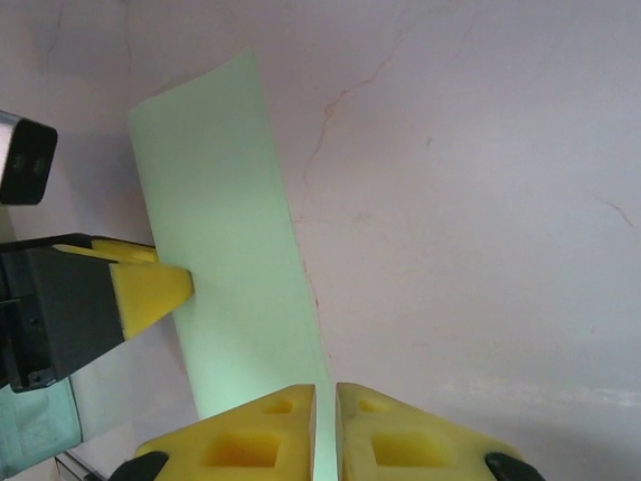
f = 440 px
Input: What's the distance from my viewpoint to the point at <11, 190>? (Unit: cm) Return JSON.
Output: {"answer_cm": 21.6}
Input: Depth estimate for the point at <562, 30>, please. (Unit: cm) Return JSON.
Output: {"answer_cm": 10.2}
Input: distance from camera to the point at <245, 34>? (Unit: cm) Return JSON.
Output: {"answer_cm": 18.0}
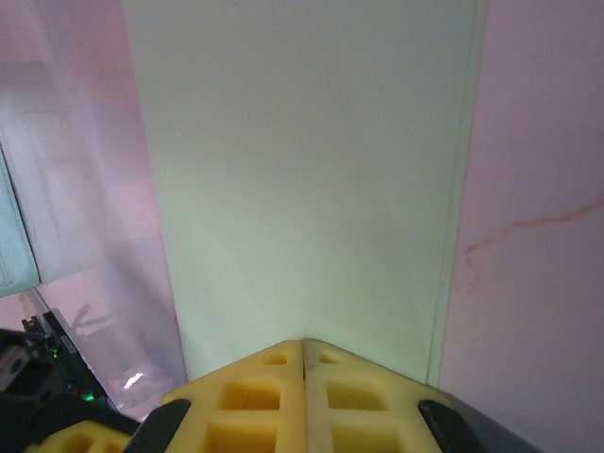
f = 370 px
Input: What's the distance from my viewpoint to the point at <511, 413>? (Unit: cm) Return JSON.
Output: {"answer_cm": 5.9}
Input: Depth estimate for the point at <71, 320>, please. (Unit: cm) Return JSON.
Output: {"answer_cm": 38.5}
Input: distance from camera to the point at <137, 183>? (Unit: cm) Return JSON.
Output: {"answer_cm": 14.3}
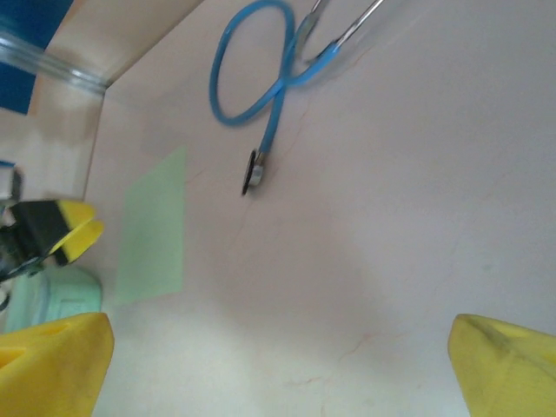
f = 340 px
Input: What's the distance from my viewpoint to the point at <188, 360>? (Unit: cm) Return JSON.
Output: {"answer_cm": 36.2}
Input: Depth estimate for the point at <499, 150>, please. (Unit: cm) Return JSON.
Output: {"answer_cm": 19.2}
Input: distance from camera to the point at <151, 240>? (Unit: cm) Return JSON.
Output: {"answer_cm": 47.7}
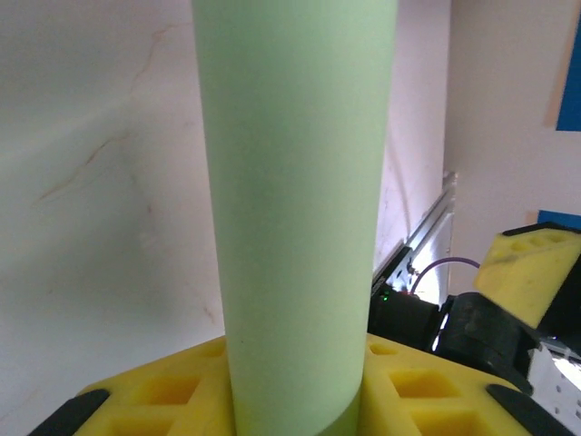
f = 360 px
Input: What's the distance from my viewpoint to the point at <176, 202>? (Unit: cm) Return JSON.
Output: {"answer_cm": 17.8}
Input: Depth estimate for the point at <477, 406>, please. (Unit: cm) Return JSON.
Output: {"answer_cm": 5.7}
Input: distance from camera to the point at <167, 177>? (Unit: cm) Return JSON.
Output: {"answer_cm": 17.2}
